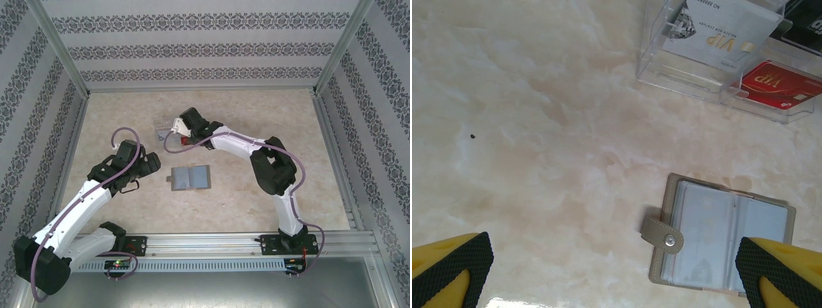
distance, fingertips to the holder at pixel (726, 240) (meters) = 0.202
